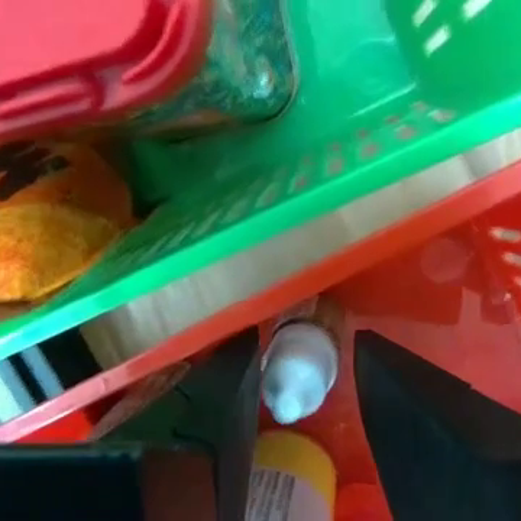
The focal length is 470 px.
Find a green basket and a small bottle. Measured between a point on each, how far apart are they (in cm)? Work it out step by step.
Green basket: pixel (426, 78), depth ≈ 11.5 cm
Small bottle: pixel (300, 359), depth ≈ 10.0 cm
Difference across the image ≈ 7.3 cm
Depth difference = 11.5 - 10.0 = 1.5 cm
Total distance = √(difference across the image² + depth difference²) = √(7.3² + 1.5²) = 7.5 cm
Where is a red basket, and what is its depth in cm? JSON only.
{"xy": [513, 282], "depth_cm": 12.3}
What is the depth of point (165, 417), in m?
0.07
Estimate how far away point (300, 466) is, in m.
0.14
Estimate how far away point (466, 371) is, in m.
0.14
